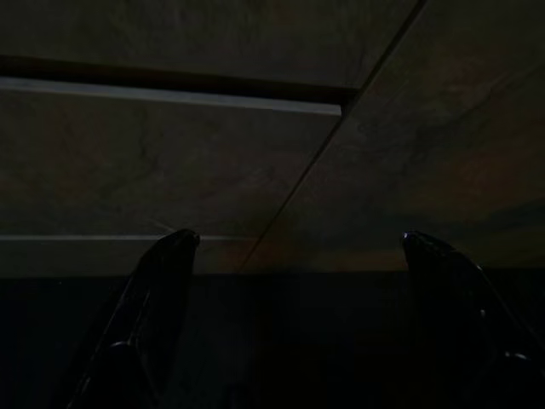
Operator: Not the pixel distance, the real one: how far is the surface at (446, 79) from the surface at (454, 44) in inches? Leave out the unit.
Robot: 0.9
Operator: Which is the more distant of the surface at (507, 123) and the surface at (446, 79)?
Robot: surface at (507, 123)
Operator: How far does the camera sit from the surface at (214, 138) in inches? Leave out the unit.
Robot: 8.3
Operator: i need the depth for the surface at (326, 207)
Give it in inches. Leave out the unit.
Robot: 13.2
Operator: I need to know: is the surface at (106, 225) nearer the camera than the surface at (454, 44) is?
Robot: No
Operator: i need the depth for the surface at (89, 44)
Give it in inches. Leave out the unit.
Robot: 5.5
Operator: distance from the surface at (89, 44) to the surface at (507, 123) in inches? Leave out the unit.
Robot: 9.2
